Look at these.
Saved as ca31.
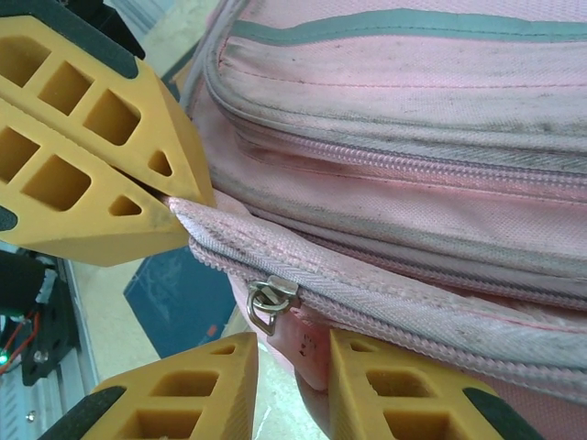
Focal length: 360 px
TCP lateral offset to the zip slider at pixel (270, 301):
left by 0.5 cm
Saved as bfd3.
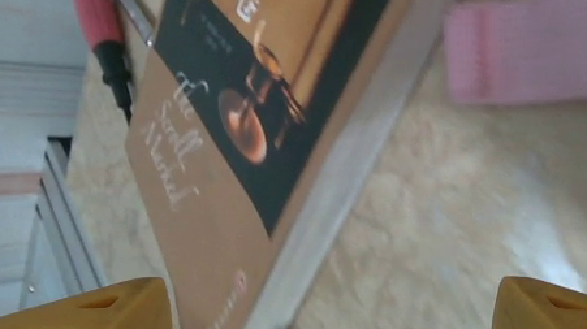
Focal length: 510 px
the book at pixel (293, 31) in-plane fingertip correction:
left by 1.3 cm / up by 2.2 cm
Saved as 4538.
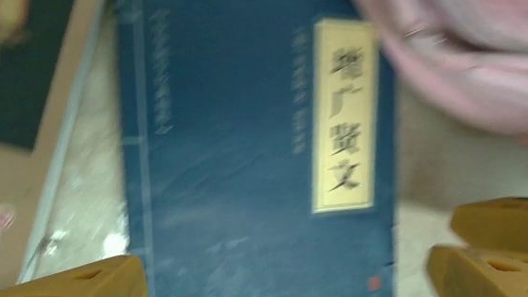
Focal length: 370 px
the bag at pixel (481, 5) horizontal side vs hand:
right
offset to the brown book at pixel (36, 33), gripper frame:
left by 9.1 cm / up by 4.7 cm / forward by 6.3 cm
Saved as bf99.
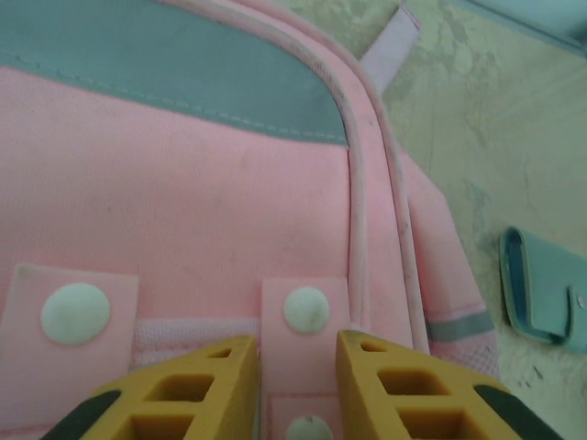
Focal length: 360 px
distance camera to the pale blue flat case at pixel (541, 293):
24.8 cm
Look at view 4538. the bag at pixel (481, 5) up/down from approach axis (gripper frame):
up by 5.4 cm
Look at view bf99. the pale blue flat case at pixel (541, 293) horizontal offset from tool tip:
right by 17.5 cm
